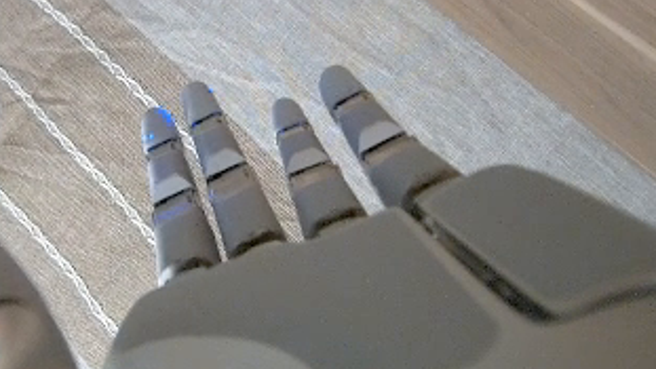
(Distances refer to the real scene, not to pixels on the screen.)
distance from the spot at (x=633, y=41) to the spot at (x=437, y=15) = 7.9 in.
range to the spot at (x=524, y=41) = 18.6 in.
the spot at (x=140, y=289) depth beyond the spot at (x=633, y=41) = 6.5 in.
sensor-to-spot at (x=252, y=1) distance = 21.0 in.
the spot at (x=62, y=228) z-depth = 21.2 in.
